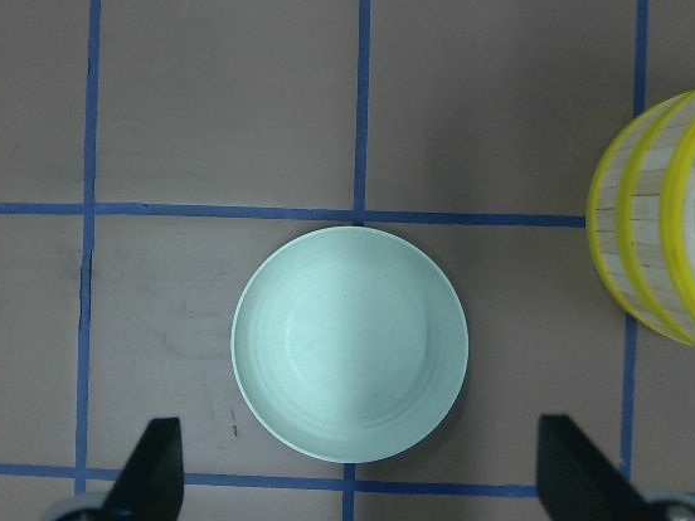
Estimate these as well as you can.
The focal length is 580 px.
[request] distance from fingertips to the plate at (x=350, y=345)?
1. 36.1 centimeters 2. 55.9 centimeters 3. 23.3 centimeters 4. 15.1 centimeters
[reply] 1.
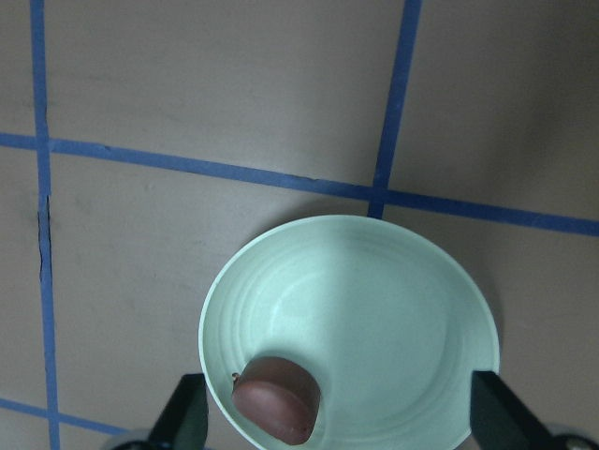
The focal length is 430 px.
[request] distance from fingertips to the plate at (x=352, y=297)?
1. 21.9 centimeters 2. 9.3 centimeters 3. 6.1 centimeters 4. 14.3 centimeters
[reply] 4.
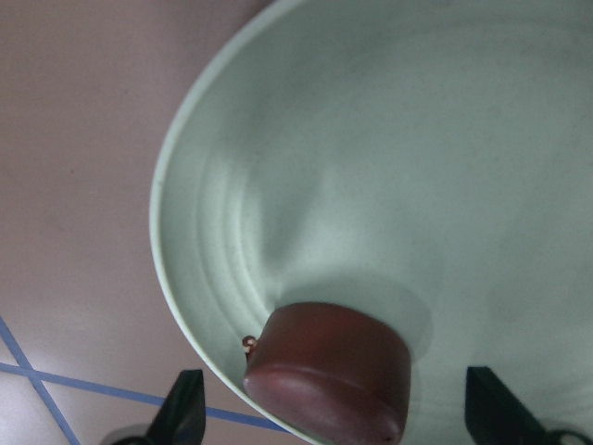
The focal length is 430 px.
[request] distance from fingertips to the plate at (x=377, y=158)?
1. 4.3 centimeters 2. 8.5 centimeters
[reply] 2.
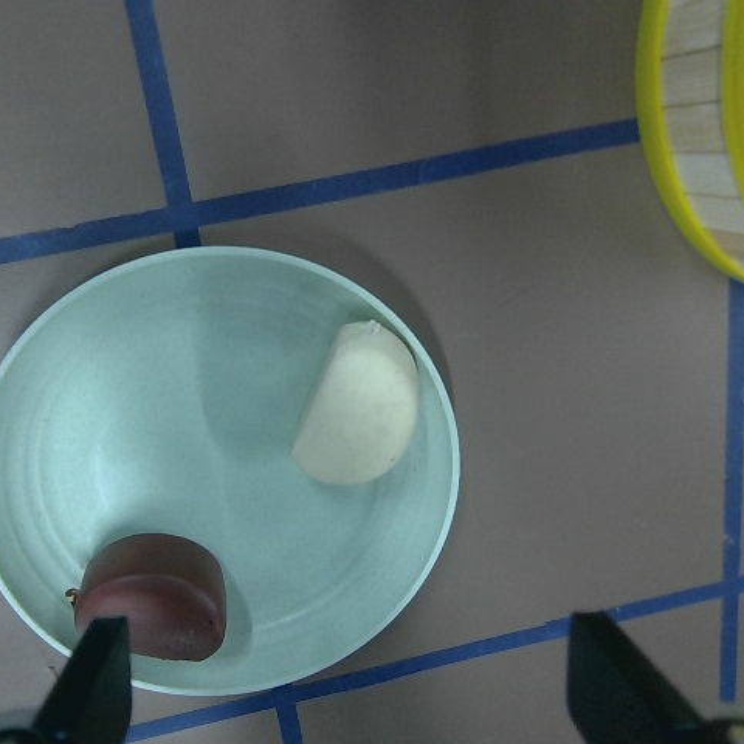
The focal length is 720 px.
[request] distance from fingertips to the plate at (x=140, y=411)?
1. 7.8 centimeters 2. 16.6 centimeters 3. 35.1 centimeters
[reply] 2.
